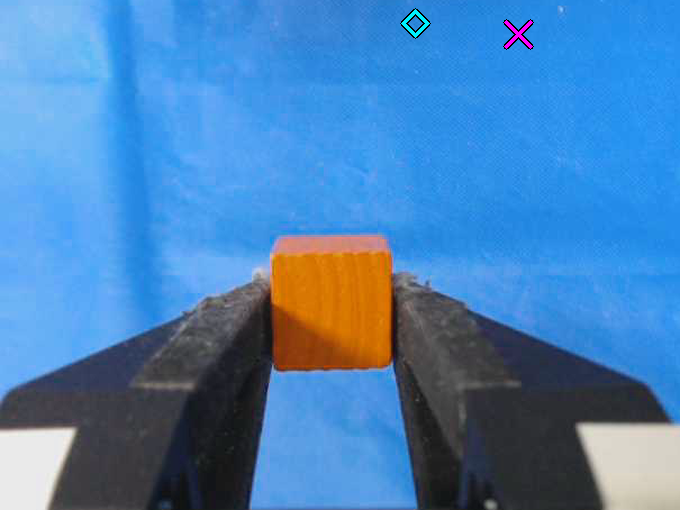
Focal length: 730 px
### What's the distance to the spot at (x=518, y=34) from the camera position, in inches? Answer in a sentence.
Seen from the camera, the spot at (x=518, y=34) lies at a depth of 12.3 inches.

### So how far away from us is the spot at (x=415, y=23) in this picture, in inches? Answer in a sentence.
The range from the camera to the spot at (x=415, y=23) is 12.2 inches.

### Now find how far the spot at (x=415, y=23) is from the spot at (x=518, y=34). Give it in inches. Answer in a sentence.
The real-world distance between the spot at (x=518, y=34) and the spot at (x=415, y=23) is approximately 1.7 inches.

